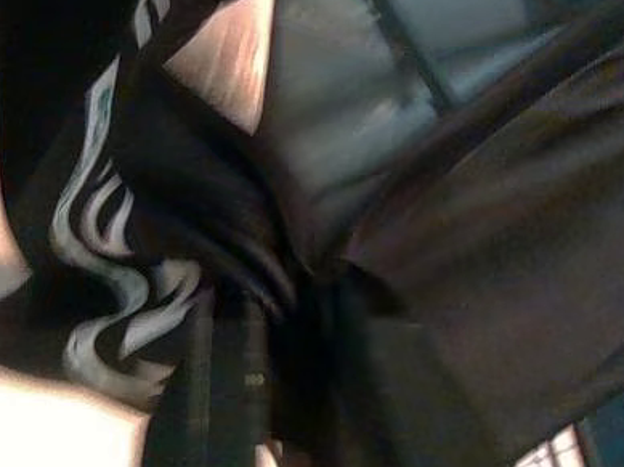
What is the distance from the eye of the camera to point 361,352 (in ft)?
0.28

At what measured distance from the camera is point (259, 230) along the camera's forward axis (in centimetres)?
10.6

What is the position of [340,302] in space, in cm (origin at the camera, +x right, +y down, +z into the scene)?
(0.4, 1.0, 9.8)

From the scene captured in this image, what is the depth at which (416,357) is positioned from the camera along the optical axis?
0.281 feet

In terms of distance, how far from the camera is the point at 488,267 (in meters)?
0.13

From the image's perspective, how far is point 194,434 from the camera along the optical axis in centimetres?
7.4

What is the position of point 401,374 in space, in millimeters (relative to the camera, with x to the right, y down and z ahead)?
(11, 17, 82)

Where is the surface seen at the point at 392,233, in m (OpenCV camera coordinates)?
(0.014, 0.000, 0.118)

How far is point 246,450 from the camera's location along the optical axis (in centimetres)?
7.2

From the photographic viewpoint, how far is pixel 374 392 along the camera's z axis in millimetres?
80

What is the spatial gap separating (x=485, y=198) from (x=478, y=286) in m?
0.02

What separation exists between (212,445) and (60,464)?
837mm

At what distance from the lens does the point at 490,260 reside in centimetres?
13.2

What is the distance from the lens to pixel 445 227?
0.12 metres
